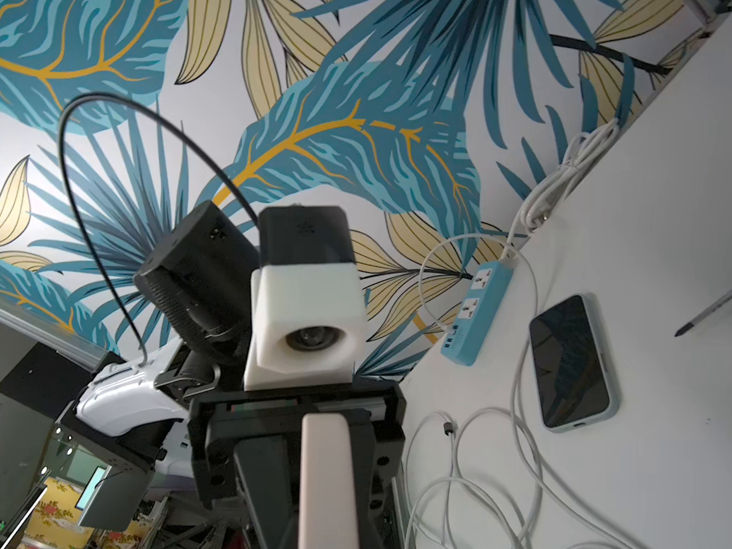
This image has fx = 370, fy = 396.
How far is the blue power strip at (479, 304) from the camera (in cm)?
54.7
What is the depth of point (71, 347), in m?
0.774
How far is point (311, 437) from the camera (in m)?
0.099
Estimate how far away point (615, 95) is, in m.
0.562
